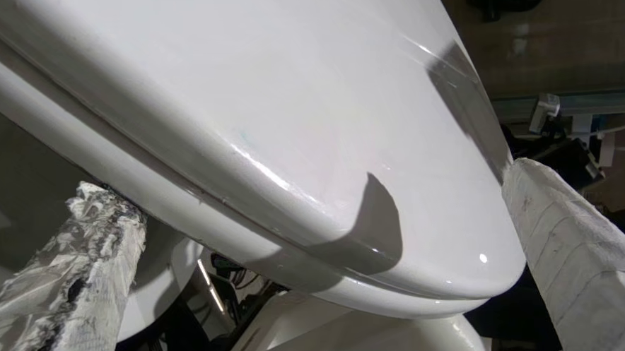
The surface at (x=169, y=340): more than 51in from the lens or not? nope
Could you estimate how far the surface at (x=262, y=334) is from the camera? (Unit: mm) 417mm
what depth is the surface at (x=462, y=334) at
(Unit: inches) 11.0in
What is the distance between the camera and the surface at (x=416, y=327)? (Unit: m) 0.282m
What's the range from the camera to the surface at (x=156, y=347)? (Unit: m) 0.601m
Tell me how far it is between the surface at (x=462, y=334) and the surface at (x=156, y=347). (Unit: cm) 46.3cm
